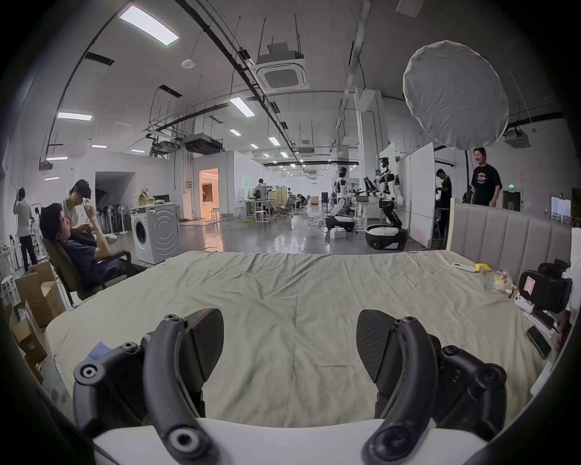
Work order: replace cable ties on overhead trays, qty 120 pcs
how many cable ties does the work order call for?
120 pcs

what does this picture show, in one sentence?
A robot's view over a large fabric-covered surface in an open lab-like room with people and machines around.

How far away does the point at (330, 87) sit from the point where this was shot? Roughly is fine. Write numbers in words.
Four hundred fifty-one centimetres

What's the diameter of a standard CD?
12 cm

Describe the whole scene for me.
Wide fisheye view of a big indoor workspace with a cloth-covered surface in front and two black grippers at the bottom edge. People are sitting or standing on both sides, with a white front-loading machine and cardboard boxes on the left. Robots and other equipment stand further back under ceiling lights.

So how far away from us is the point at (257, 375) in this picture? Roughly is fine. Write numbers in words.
Twenty-seven centimetres

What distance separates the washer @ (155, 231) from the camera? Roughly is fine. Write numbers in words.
One hundred ninety-four centimetres

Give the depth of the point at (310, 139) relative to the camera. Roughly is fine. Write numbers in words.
Seven hundred twenty-eight centimetres

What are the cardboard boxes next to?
They're on the floor next to the seated person's chair, at the left.

